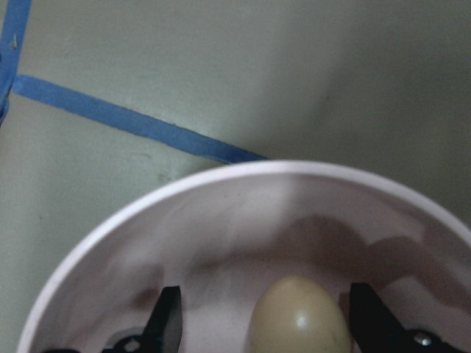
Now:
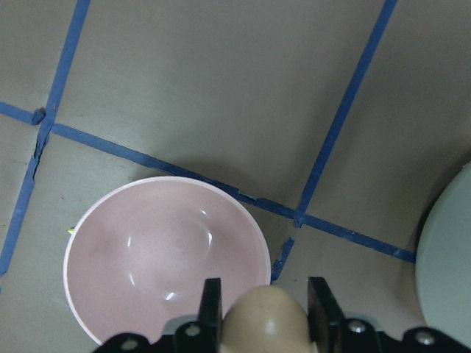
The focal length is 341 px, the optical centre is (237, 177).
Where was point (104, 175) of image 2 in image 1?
[114, 172]
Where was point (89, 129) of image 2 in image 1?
[82, 83]
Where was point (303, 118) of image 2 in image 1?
out of view
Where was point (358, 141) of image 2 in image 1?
out of view
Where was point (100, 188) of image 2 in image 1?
[107, 198]
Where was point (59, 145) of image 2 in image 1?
[29, 117]
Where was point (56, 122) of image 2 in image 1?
[20, 73]
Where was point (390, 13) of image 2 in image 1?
out of view
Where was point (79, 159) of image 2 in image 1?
[66, 144]
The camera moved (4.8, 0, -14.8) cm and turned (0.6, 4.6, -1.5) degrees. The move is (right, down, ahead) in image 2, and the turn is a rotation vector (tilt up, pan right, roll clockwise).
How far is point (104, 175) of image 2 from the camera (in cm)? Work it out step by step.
Same point in image 1: (114, 172)
Lens distortion: small
With the camera's turn undone = (114, 172) rotated by (-0.6, -4.6, 1.5) degrees = (82, 172)
Parallax in x = 82 - 104 = -22 px
Pixels from centre = 82 - 237 = -155 px
Depth = (focal length · move right - pixels from centre · move ahead) / parallax = (341 · 4.8 - (-155) · (-14.8)) / (-22) = (1636.8 - 2294) / (-22) = -657.2 / (-22) = 29.9 cm
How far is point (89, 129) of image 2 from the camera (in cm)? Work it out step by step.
Same point in image 1: (82, 83)
Lens distortion: small
With the camera's turn undone = (82, 83) rotated by (-0.6, -4.6, 1.5) degrees = (51, 79)
Parallax in y = 79 - 129 = -50 px
Pixels from centre = 79 - 177 = -98 px
Depth = (focal length · move down - pixels from centre · move ahead) / parallax = (341 · 0 - (-98) · (-14.8)) / (-50) = (0 - 1450.4) / (-50) = -1450.4 / (-50) = 29.0 cm
